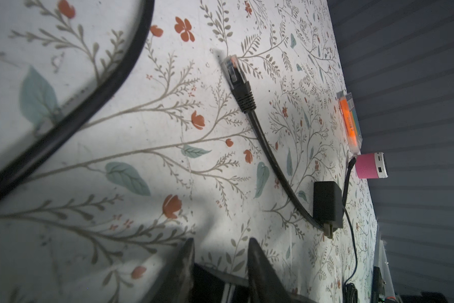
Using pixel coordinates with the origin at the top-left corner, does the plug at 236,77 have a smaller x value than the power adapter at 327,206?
Yes.
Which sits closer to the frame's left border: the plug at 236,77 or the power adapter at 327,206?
The plug.
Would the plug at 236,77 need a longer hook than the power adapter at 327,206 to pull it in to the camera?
No.
